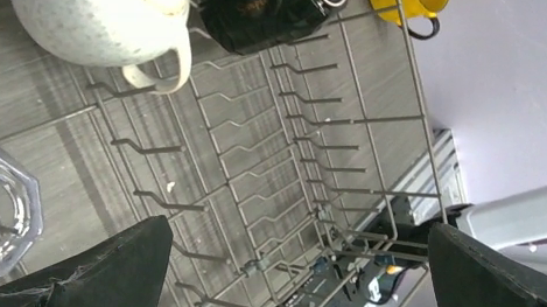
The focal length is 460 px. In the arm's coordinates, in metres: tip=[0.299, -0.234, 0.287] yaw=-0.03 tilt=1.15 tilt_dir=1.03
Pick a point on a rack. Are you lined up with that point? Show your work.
Rack: pixel (287, 145)
Where the gripper would land, going straight down: (23, 203)
Error right in the picture ≈ 0.271 m
Error up in the picture ≈ 0.064 m
Picture right, in the arm's axes = (cos(yaw), sin(yaw)) = (cos(-0.03), sin(-0.03)) = (1.000, -0.030)
Picture up, in the arm's axes = (-sin(yaw), cos(yaw)) = (0.030, 1.000)
Move = error right × picture right + error up × picture up = 0.271 × (1.000, -0.030) + 0.064 × (0.030, 1.000) = (0.273, 0.056) m
New position = tip + move = (0.299, -0.234) + (0.273, 0.056) = (0.572, -0.178) m
Distance to move = √(0.273² + 0.056²) = 0.279 m
Lined up (within 0.02 m)? 0.279 ≥ 0.02, so no
